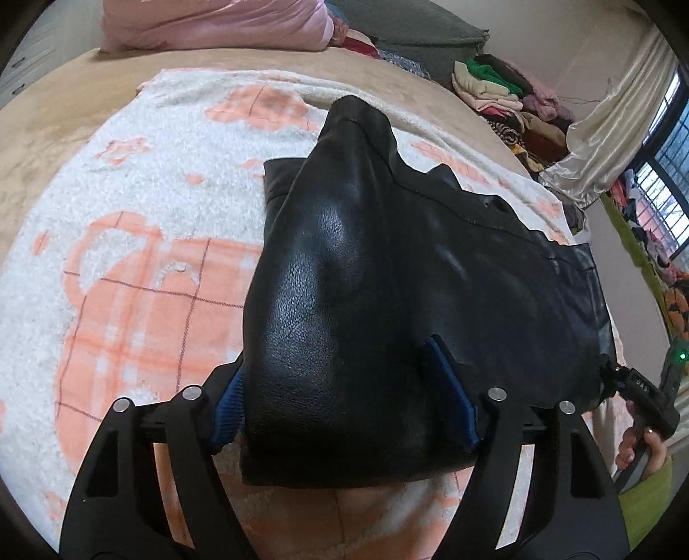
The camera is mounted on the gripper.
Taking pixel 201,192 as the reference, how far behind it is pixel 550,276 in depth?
Approx. 55 mm
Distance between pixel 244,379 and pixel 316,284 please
Approx. 46 mm
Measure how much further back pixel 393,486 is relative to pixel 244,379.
Approx. 21 mm
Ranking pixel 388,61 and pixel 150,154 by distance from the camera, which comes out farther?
Pixel 388,61
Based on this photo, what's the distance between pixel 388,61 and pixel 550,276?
Approx. 1569 mm
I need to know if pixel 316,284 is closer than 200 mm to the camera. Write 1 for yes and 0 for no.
1
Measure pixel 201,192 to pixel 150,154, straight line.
Approx. 84 mm
